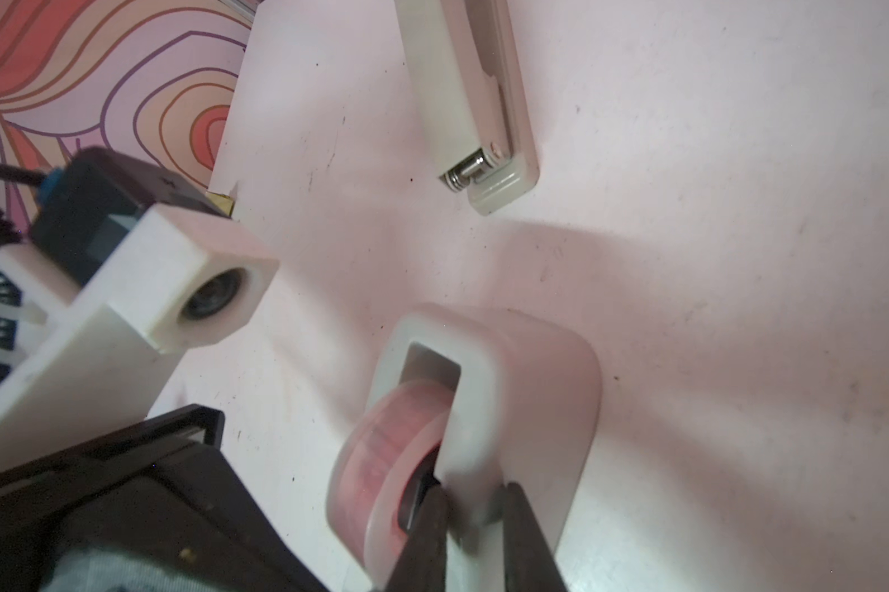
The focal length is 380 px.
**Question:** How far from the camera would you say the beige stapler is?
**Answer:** Around 5.6 in

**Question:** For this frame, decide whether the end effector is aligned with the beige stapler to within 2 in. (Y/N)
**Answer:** N

